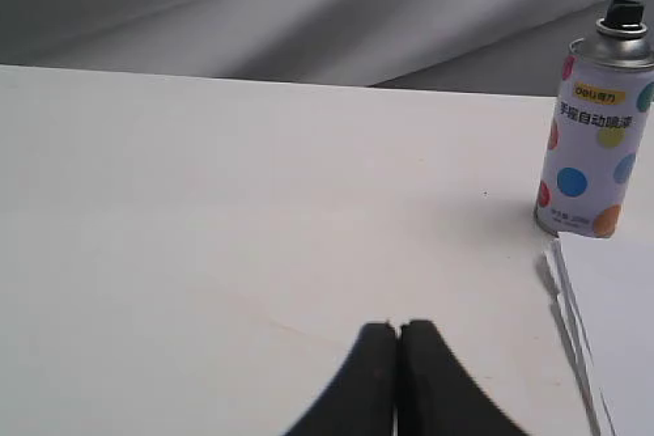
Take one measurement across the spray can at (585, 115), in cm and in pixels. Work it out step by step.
Actual size ≈ 5.8 cm
Edges: (554, 107), (642, 131)
Apparent size = sqrt((642 - 554)^2 + (131 - 107)^2) = 91 px
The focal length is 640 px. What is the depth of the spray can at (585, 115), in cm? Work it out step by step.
Distance = focal length * actual size / apparent size = 640 * 5.8 / 91 = 40.8 cm
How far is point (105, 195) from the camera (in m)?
0.489
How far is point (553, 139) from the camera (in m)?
0.441
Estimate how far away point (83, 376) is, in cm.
34.0
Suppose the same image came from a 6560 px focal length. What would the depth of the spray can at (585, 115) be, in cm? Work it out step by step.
Distance = focal length * actual size / apparent size = 6560 * 5.8 / 91 = 418.1 cm
